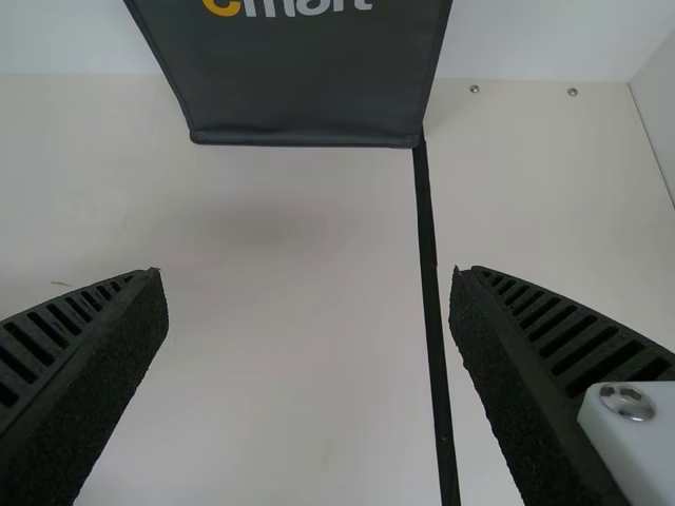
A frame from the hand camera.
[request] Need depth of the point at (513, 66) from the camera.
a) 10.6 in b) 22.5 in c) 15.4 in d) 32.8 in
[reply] b)
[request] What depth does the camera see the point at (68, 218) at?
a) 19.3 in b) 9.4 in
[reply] a)
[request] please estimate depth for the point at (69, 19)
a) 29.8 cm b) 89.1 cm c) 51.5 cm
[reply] c)
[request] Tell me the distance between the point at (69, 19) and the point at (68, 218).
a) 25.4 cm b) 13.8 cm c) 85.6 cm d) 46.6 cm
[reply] a)
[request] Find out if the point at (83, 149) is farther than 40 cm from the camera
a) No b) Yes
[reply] b)
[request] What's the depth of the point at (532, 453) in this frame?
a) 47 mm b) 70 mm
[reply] b)
